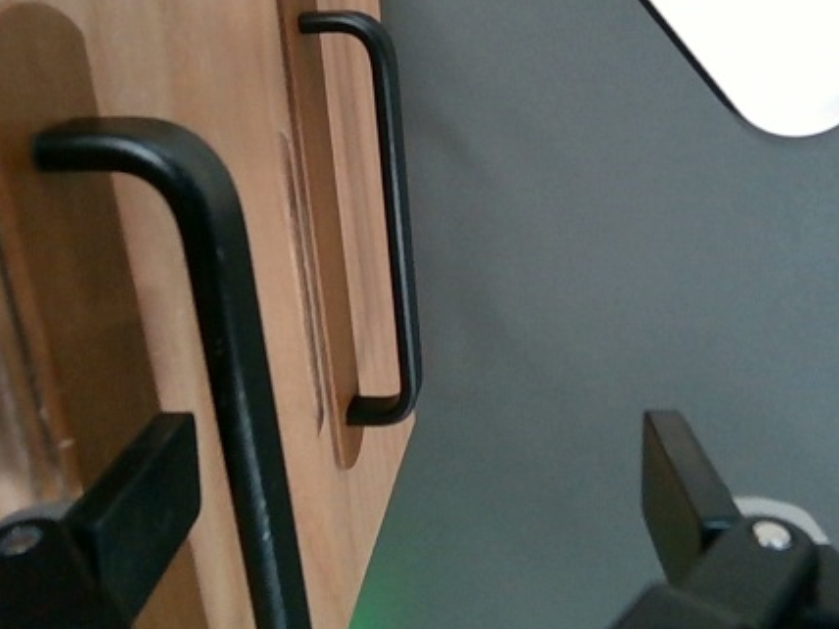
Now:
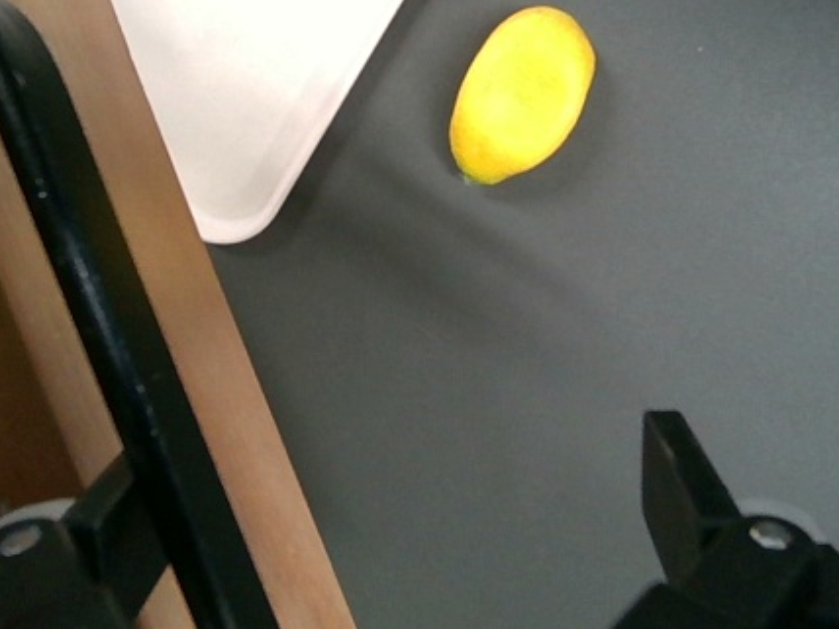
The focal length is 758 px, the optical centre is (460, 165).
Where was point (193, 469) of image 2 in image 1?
on the gripper
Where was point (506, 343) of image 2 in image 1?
out of view
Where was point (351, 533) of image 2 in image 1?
[748, 417]
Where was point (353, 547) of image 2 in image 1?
[744, 429]
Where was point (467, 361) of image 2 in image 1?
out of view
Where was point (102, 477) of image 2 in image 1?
on the gripper
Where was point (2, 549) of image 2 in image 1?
on the gripper
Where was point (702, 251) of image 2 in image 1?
out of view
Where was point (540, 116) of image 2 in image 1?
out of view
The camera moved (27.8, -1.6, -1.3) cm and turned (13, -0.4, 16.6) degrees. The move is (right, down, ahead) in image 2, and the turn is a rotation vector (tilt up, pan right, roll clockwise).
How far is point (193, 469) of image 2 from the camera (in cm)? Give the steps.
Match in image 1: it moves with the camera, so can't triangulate
Depth by eye ≈ 11.7 cm
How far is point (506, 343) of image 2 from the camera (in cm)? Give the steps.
Match in image 1: out of view, so can't triangulate
Depth by eye ≈ 38.7 cm
